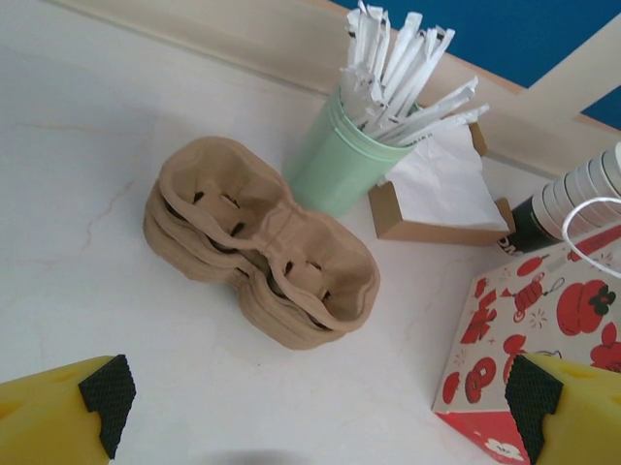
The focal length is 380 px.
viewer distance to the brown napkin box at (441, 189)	54.6 cm
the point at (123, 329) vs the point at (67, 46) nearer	the point at (123, 329)
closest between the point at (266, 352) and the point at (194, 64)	the point at (266, 352)
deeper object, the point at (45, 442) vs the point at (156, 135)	the point at (156, 135)
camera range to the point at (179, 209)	29.5 cm
